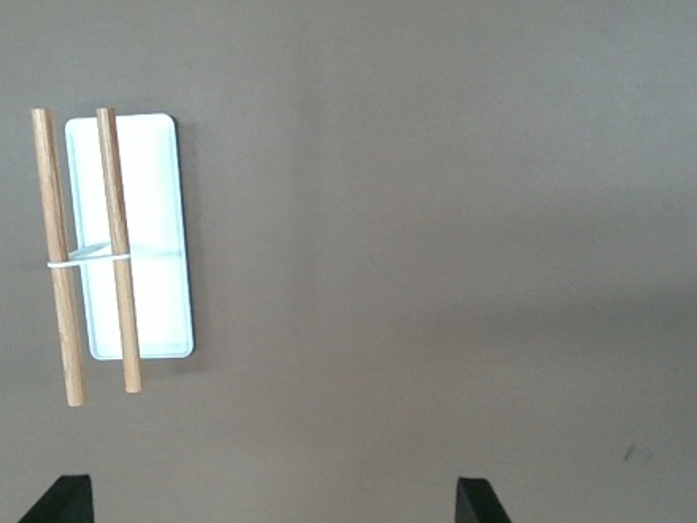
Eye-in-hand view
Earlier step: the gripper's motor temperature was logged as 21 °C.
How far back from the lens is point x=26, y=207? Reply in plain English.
59.8 centimetres.

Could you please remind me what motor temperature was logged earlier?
The logged motor temperature was 21 °C.

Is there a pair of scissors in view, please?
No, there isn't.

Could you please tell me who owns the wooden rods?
The photo can't show that.

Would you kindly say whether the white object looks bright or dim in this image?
Very bright.

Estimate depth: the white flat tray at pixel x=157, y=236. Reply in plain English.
That's 59.7 centimetres.

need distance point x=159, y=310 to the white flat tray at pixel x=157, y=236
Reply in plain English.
The distance is about 7.5 centimetres.

